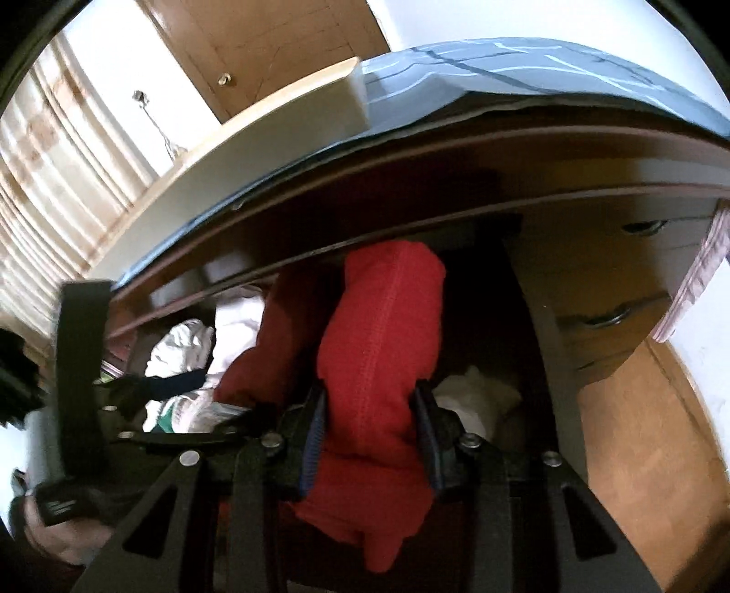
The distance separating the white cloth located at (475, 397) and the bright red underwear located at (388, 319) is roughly 11.0 centimetres.
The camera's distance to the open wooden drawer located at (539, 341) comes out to 11.8 centimetres.
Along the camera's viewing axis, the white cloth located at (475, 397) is 17.6 centimetres out.
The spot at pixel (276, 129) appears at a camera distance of 11.4 centimetres.
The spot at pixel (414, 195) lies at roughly 12.1 centimetres from the camera.
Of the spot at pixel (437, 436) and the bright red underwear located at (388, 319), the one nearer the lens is the spot at pixel (437, 436).
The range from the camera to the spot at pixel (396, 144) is 10.4 centimetres.
